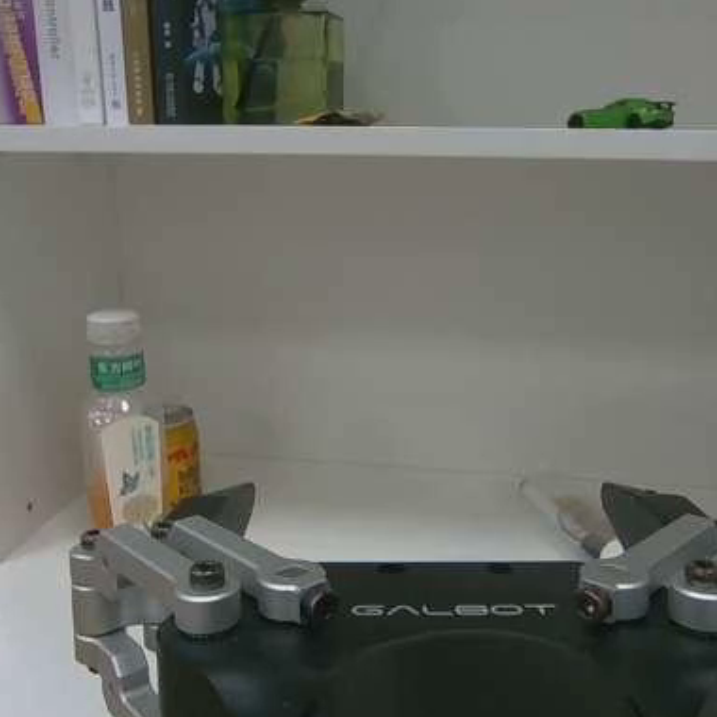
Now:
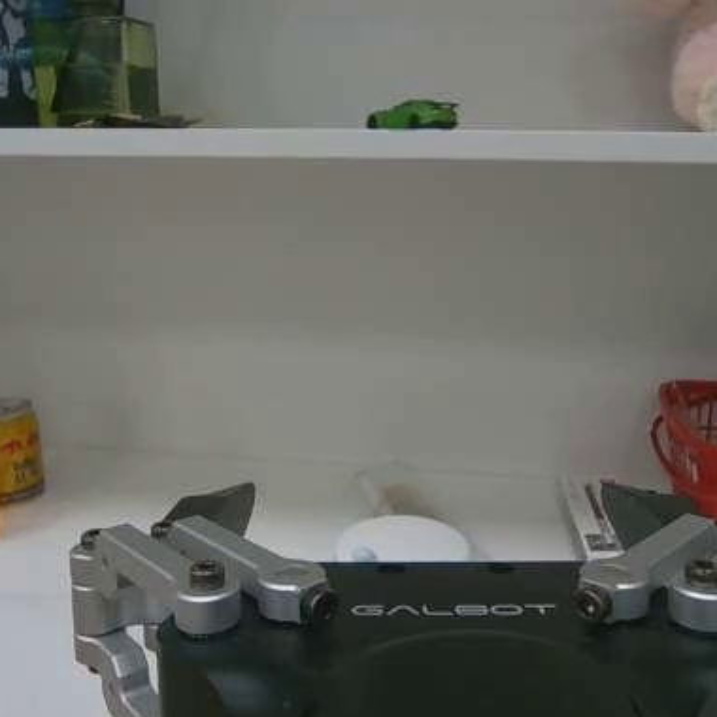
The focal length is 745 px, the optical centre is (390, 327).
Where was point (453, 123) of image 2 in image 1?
[669, 123]
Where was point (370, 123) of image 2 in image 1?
[573, 122]
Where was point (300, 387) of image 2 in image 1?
[456, 394]
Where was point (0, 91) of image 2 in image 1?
[198, 87]
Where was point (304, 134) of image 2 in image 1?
[558, 134]
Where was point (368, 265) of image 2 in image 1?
[535, 268]
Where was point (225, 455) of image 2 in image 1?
[371, 464]
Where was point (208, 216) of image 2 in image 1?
[367, 217]
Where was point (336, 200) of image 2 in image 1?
[505, 202]
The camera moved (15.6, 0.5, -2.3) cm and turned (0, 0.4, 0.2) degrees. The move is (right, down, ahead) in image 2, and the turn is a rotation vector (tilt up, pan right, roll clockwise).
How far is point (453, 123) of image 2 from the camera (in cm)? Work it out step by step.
In image 1: (669, 123)
Lens distortion: small
With the camera's turn undone = (669, 123) rotated by (0, -0.4, -0.2) degrees = (662, 123)
Shift in x = 662 - 453 = 209 px
Pixels from centre = 662 - 390 = 272 px
Depth = (focal length * move right - pixels from centre * move ahead) / shift = (745 * 15.6 - 272 * (-2.3)) / 209 = (11622 - (-625.6)) / 209 = 12247.6 / 209 = 58.6 cm
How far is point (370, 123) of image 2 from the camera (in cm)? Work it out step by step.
In image 1: (573, 122)
Lens distortion: small
With the camera's turn undone = (573, 122) rotated by (0, -0.4, -0.2) degrees = (567, 122)
Shift in x = 567 - 370 = 197 px
Pixels from centre = 567 - 390 = 177 px
Depth = (focal length * move right - pixels from centre * move ahead) / shift = (745 * 15.6 - 177 * (-2.3)) / 197 = (11622 - (-407.1)) / 197 = 12029.1 / 197 = 61.1 cm
